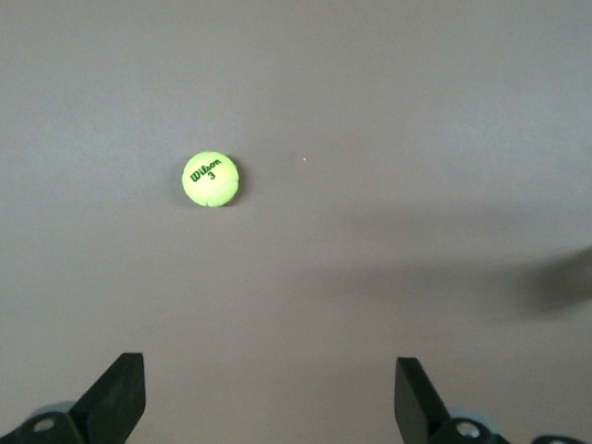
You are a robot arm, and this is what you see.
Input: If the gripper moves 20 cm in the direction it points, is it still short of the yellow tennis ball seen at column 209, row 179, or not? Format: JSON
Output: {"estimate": true}
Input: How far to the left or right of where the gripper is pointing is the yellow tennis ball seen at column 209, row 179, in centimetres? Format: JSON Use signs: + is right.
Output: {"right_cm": -9.4}
